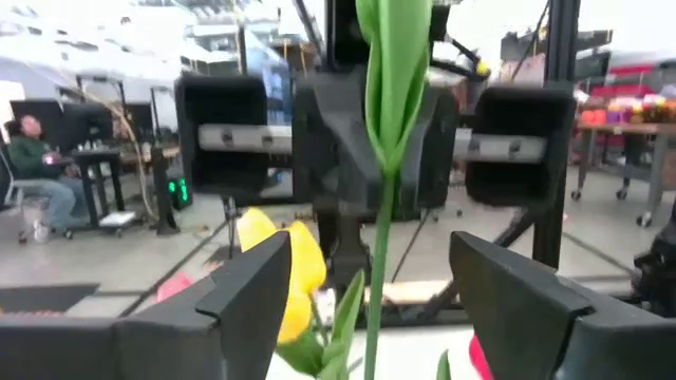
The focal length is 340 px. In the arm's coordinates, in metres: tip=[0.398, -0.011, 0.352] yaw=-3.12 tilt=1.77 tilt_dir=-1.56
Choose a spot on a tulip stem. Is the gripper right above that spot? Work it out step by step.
Tulip stem: pixel (383, 220)
Going straight down, the gripper lands at: (372, 253)
Error right in the image ≈ 0.005 m
Error up in the image ≈ 0.007 m
Image right, in the arm's axes = (cos(yaw), sin(yaw)) = (cos(-3.12), sin(-3.12)) = (-1.000, -0.022)
Image up, in the arm's axes = (-sin(yaw), cos(yaw)) = (0.022, -1.000)
Move = error right × image right + error up × image up = 0.005 × (-1.000, -0.022) + 0.007 × (0.022, -1.000) = (-0.005, -0.007) m
Goal = tip + move = (0.398, -0.011) + (-0.005, -0.007) = (0.393, -0.018) m
Length of the move = √((-0.005)² + (-0.007)²) = 0.009 m
Lined up (within 0.02 m)? 0.009 < 0.02, so yes
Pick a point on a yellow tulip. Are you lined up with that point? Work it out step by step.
Yellow tulip: pixel (297, 318)
Going straight down, the gripper lands at: (372, 253)
Error right in the image ≈ -0.040 m
Error up in the image ≈ 0.085 m, ignoring height (the point only appears below the landing spot because of the viewpoint)
Image right, in the arm's axes = (cos(yaw), sin(yaw)) = (cos(-3.12), sin(-3.12)) = (-1.000, -0.022)
Image up, in the arm's axes = (-sin(yaw), cos(yaw)) = (0.022, -1.000)
Move = error right × image right + error up × image up = -0.040 × (-1.000, -0.022) + 0.085 × (0.022, -1.000) = (0.042, -0.084) m
Goal = tip + move = (0.398, -0.011) + (0.042, -0.084) = (0.440, -0.095) m
Length of the move = √(0.042² + (-0.084)²) = 0.094 m
Lined up (within 0.02 m)? 0.094 ≥ 0.02, so no
